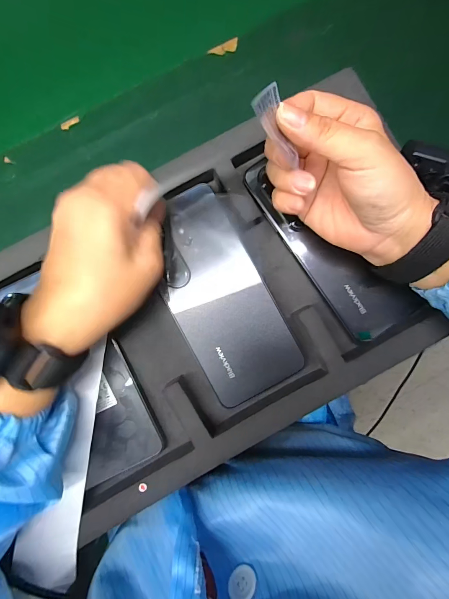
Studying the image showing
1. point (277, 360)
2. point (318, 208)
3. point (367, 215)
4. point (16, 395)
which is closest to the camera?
point (16, 395)

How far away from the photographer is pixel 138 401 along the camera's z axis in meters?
0.239

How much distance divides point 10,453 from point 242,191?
22.5 centimetres

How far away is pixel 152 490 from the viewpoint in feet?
0.736

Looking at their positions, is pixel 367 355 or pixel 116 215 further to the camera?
pixel 367 355

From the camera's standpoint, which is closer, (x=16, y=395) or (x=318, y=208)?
(x=16, y=395)

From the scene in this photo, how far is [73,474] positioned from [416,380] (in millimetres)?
1137

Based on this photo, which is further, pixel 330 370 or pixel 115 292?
pixel 330 370

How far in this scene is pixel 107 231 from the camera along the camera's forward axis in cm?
16.6

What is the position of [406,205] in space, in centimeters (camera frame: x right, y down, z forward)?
(10.6, -5.5, 17.7)

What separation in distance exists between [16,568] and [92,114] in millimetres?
412

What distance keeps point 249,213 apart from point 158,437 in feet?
0.623

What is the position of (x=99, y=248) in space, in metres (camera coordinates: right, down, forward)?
(-0.068, -0.028, 0.167)

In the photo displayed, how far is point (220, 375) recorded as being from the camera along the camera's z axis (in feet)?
0.807

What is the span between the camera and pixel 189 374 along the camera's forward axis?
0.250 m

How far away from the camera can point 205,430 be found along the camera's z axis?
22.6 cm

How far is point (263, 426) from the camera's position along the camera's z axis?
225 millimetres

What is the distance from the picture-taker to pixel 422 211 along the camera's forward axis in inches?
7.05

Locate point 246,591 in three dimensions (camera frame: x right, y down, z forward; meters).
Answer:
(0.014, 0.183, 0.190)

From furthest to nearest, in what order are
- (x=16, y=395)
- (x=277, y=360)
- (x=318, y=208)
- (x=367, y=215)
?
(x=277, y=360)
(x=318, y=208)
(x=367, y=215)
(x=16, y=395)

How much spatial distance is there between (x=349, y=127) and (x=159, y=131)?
0.232 m

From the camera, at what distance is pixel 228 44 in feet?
1.095

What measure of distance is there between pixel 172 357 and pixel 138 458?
8.1cm
